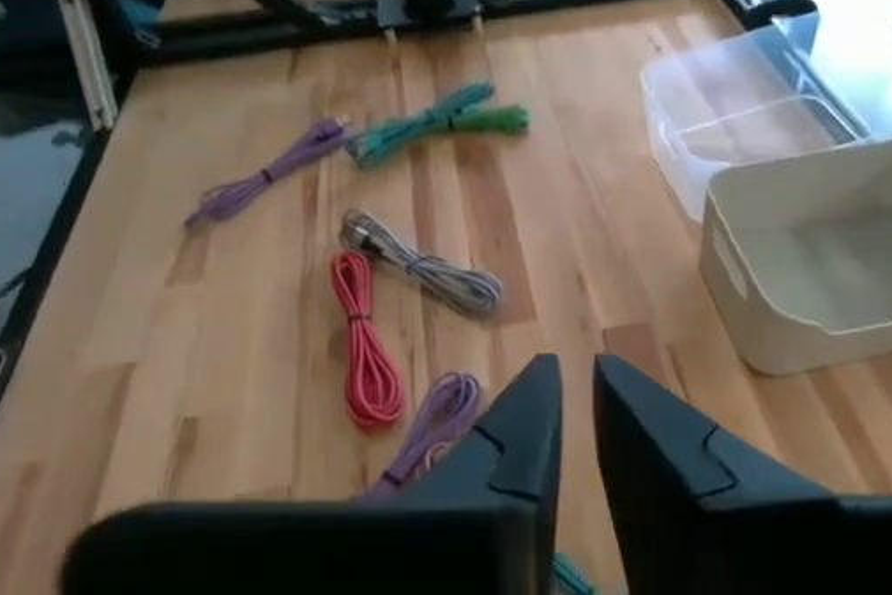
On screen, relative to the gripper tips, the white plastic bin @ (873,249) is higher.
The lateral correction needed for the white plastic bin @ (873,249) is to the right.
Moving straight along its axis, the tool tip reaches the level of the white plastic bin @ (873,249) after 13.4 in.
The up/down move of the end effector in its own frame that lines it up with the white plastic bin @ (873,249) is 3.3 in down.
